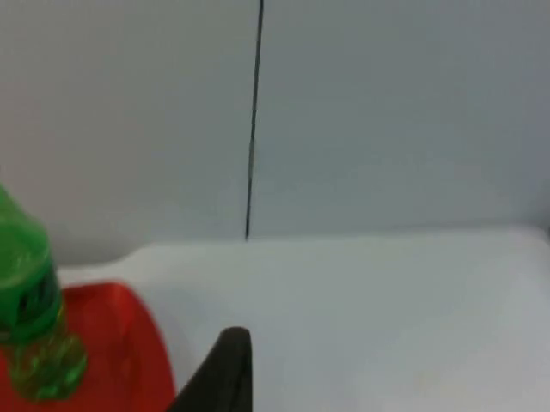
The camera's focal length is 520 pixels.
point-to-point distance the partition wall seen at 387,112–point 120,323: 0.332 meters
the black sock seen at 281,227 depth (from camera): No black sock visible
